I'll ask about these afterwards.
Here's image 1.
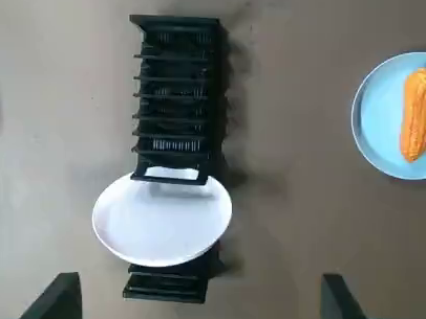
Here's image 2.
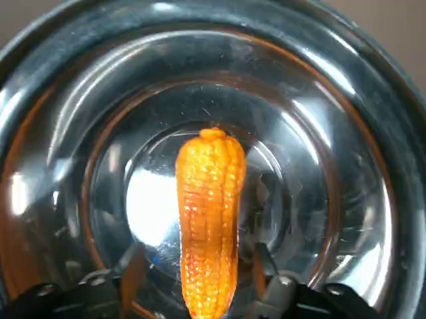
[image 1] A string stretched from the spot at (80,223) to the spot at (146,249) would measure 0.209 meters.
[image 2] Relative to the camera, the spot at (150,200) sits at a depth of 0.191 meters.
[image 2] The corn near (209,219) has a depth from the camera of 0.148 meters.
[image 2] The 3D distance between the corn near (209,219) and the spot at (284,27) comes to 0.124 meters.
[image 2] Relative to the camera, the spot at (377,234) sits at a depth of 0.175 meters.
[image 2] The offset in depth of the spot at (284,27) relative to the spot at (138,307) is -0.038 meters.
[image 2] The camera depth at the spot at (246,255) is 0.180 meters.
